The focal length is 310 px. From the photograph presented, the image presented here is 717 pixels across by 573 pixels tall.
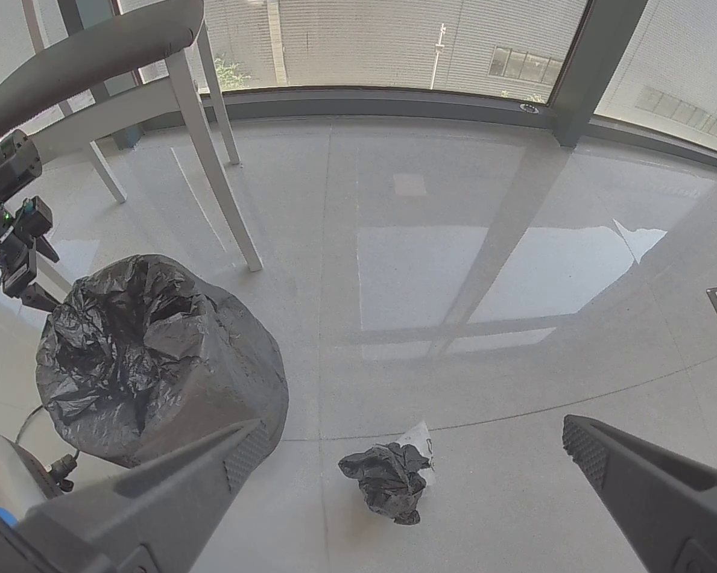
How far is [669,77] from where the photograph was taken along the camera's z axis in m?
0.671

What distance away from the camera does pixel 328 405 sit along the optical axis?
494 millimetres

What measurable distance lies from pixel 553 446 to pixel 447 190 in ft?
2.010

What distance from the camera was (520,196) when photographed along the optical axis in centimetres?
73.0

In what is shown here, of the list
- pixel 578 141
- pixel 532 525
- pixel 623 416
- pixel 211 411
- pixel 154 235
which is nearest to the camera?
pixel 211 411

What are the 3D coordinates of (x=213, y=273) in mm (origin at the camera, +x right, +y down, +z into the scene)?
(-301, -24, 628)

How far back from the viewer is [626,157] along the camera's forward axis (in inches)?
33.72

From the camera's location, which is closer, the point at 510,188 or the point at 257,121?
the point at 510,188

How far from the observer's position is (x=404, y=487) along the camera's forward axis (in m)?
0.335

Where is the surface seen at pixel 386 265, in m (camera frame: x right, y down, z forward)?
(0.055, -0.043, 0.628)

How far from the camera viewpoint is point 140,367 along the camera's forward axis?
1.216 feet

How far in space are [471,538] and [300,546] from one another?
252mm

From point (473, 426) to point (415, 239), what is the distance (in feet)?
1.281

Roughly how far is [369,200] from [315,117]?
1.376 feet

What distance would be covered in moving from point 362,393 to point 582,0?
1.230 m

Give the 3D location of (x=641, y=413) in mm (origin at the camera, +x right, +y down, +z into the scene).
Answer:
(535, 262, 431)

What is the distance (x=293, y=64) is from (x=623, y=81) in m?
1.174

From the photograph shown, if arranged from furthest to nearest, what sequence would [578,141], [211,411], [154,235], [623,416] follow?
[578,141] > [154,235] > [623,416] > [211,411]

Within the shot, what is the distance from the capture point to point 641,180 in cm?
79.2

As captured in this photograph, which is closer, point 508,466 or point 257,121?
point 508,466

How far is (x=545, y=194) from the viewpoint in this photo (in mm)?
737

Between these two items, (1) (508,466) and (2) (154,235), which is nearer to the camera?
(1) (508,466)

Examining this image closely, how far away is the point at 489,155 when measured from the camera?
2.691 ft
